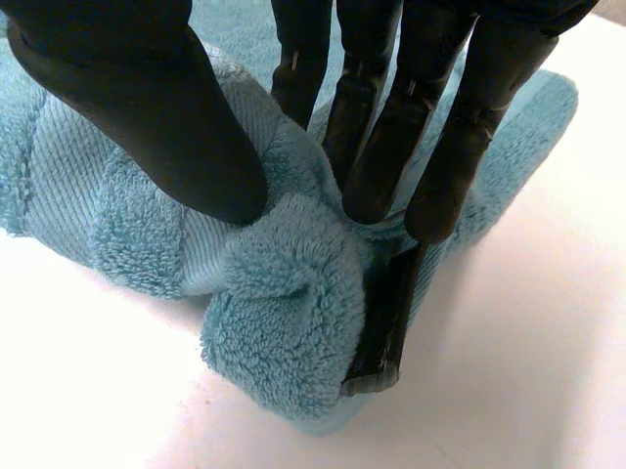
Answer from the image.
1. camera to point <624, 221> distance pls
21.2cm.
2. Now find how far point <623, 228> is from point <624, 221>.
0.5cm.
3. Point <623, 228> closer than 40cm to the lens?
Yes.
